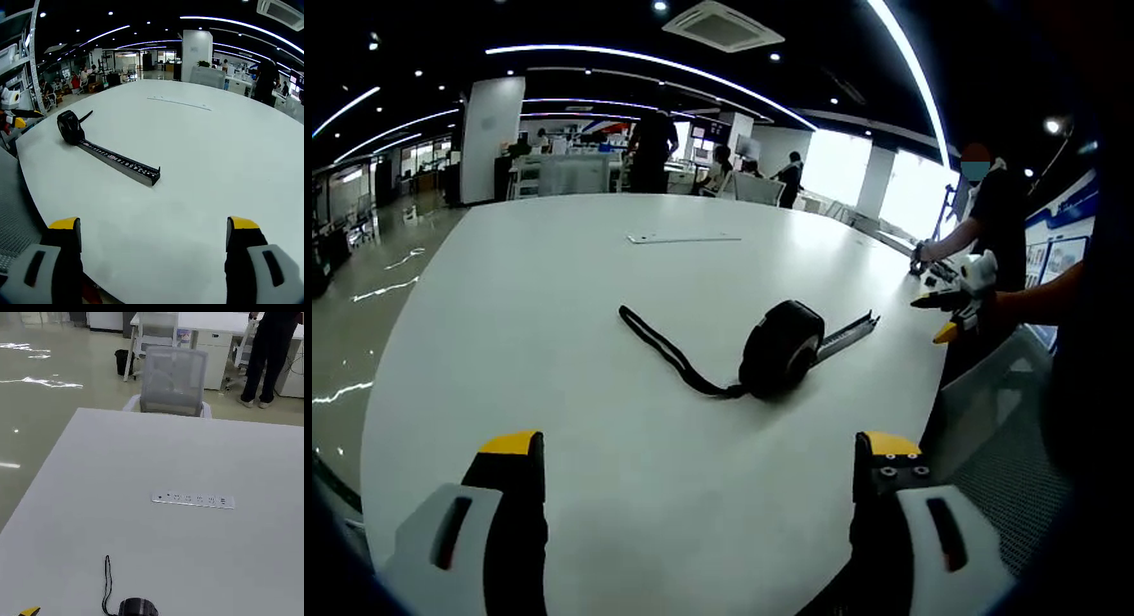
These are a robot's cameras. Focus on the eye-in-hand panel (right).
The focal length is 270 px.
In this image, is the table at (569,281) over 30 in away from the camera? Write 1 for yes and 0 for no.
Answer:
0
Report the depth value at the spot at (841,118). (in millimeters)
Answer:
Roughly 4355 mm.
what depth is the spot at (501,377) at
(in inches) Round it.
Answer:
Roughly 7 in.
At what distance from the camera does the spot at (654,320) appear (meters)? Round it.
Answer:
Roughly 0.32 m.
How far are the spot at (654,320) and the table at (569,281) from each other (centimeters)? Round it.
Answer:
Roughly 15 cm.
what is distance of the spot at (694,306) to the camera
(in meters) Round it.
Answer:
Roughly 0.36 m.
